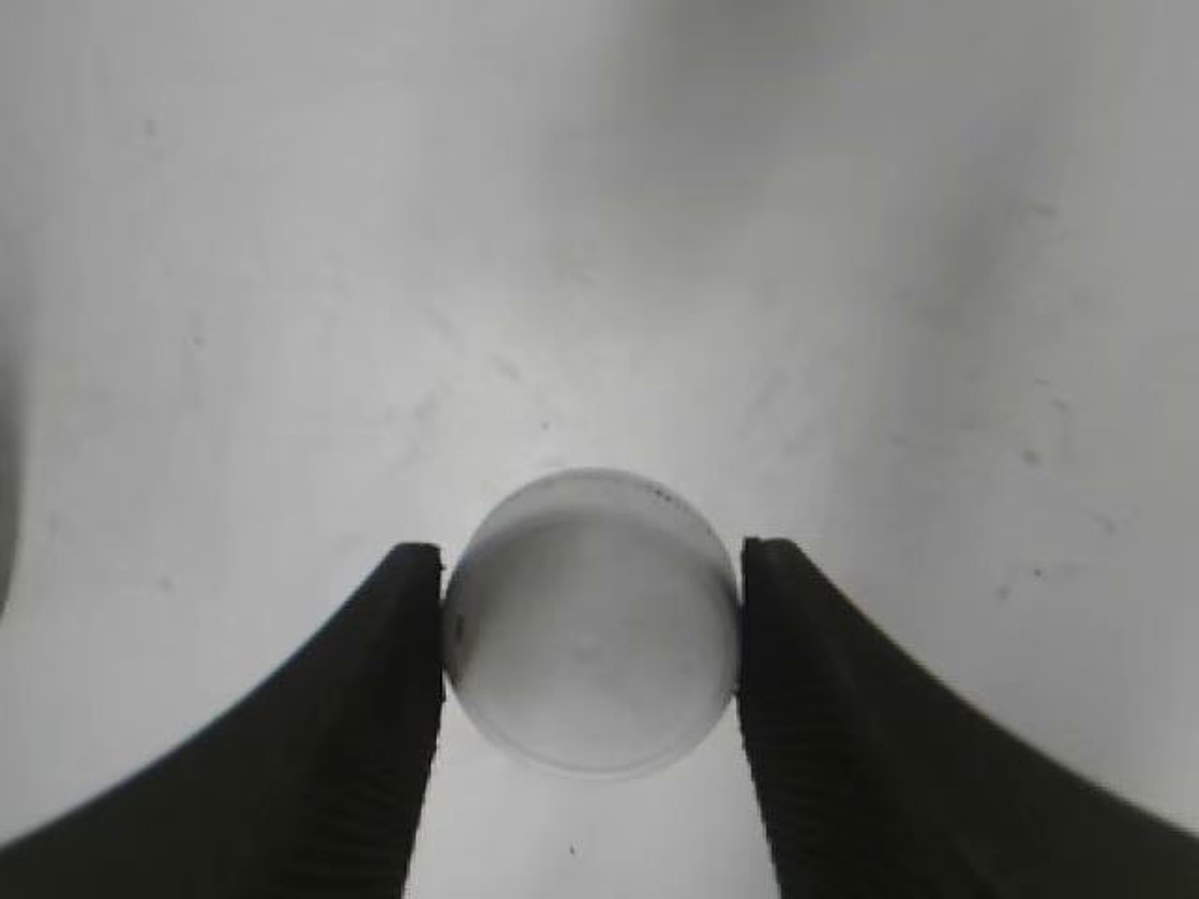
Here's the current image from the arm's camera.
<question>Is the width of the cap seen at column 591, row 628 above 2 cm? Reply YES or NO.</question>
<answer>YES</answer>
